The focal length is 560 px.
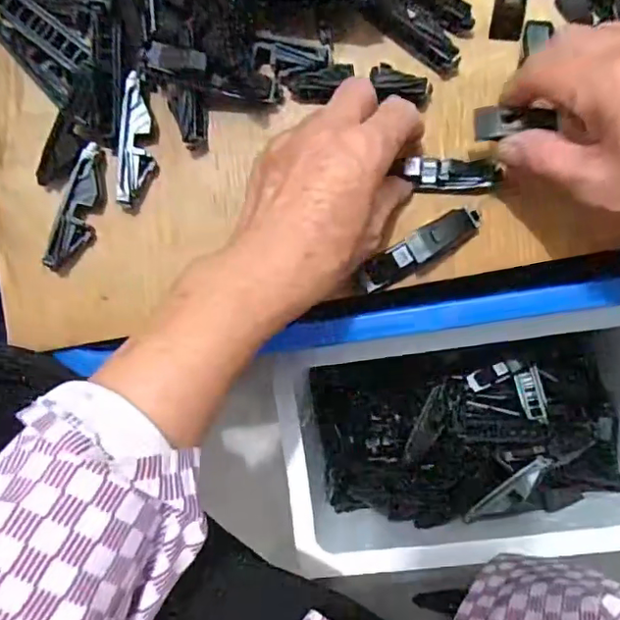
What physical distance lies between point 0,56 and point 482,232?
330 millimetres

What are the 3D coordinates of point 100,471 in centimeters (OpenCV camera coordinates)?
(-8.0, 6.1, 21.4)

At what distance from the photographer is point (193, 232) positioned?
0.362 metres

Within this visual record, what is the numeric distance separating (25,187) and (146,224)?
0.273 ft

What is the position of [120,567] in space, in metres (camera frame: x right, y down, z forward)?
(-0.074, 0.100, 0.218)

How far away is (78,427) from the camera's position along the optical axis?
21.3cm

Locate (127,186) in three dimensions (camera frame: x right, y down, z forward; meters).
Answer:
(-0.113, -0.076, 0.347)

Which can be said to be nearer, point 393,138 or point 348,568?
point 393,138

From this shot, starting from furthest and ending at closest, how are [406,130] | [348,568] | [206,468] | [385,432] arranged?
[206,468], [385,432], [348,568], [406,130]

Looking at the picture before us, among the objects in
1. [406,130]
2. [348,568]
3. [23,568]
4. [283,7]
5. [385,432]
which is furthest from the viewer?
[385,432]

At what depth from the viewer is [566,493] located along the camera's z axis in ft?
1.582

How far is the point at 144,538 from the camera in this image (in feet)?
0.749

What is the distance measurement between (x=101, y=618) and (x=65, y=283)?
221 millimetres

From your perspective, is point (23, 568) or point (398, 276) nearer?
point (23, 568)

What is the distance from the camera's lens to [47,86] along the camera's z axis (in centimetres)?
35.1

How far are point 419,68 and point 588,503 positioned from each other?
387mm

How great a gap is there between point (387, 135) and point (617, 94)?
0.099 metres

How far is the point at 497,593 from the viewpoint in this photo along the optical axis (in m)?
0.352

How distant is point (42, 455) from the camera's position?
213 millimetres

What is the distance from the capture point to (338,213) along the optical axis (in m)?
0.264

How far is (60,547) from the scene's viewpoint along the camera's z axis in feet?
0.664

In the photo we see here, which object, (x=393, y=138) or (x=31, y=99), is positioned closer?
(x=393, y=138)

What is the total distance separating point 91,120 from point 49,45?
0.053 metres
